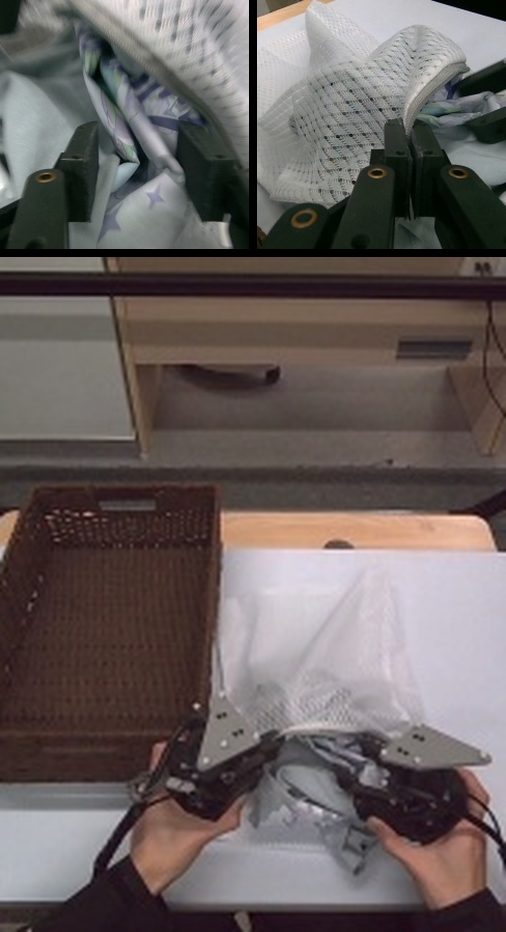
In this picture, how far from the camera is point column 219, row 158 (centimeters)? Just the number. 6.8
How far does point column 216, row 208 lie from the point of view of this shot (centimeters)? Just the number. 7.1
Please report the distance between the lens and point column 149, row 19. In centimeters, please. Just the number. 7.3
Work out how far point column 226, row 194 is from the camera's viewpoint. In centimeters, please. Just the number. 6.9
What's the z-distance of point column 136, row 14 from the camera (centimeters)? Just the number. 7.3
